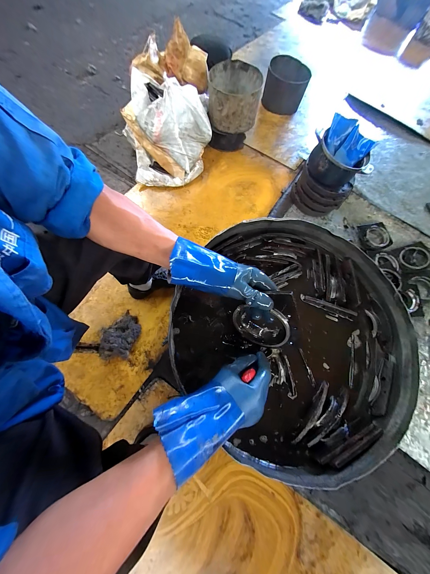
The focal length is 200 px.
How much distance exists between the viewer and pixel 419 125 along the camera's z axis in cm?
142.5

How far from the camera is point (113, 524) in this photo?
20.6cm

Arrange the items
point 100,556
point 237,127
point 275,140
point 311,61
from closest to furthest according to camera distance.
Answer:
1. point 100,556
2. point 237,127
3. point 275,140
4. point 311,61

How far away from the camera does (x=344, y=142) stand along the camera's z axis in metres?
0.867

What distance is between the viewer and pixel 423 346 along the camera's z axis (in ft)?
2.776

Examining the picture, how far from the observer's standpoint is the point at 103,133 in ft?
3.723

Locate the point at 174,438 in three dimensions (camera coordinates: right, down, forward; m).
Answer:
(-0.053, 0.198, 0.258)

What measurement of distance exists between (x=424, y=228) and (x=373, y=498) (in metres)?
1.303

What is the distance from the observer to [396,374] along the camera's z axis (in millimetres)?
462

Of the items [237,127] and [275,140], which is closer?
[237,127]

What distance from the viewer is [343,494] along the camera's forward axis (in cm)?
64.9

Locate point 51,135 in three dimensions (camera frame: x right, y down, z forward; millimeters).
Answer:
(-200, -186, 242)

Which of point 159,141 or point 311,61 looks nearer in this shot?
point 159,141

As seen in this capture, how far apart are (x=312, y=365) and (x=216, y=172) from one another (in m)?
1.084

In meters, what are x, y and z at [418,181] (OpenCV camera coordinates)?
(1.279, -0.665, 1.241)

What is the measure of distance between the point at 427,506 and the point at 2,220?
1316mm

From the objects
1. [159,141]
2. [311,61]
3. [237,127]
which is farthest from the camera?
[311,61]

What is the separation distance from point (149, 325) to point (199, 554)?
2.443 ft

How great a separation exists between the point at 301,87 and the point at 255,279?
5.070 feet

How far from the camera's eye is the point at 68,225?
0.980 ft

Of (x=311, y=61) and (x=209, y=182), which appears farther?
(x=311, y=61)

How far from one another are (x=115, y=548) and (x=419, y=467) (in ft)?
3.342

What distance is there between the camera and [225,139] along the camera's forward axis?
1.170 m
